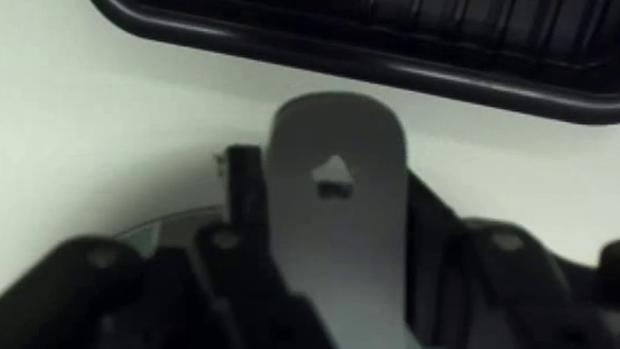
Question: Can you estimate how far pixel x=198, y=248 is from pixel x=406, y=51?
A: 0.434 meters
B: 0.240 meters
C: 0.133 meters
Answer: B

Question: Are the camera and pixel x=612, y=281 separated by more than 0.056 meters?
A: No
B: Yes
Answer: B

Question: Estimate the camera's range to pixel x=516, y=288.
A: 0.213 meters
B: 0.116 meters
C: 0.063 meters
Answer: B

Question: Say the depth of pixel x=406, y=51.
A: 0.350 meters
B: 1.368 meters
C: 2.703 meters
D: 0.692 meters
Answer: A

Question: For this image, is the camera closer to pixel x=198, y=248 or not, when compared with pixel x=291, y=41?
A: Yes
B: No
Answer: A

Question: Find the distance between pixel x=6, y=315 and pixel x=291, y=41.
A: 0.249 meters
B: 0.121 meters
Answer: A

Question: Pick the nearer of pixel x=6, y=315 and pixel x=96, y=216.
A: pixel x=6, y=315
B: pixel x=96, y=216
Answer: A

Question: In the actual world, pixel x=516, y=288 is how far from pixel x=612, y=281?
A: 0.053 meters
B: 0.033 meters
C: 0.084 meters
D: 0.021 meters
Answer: D

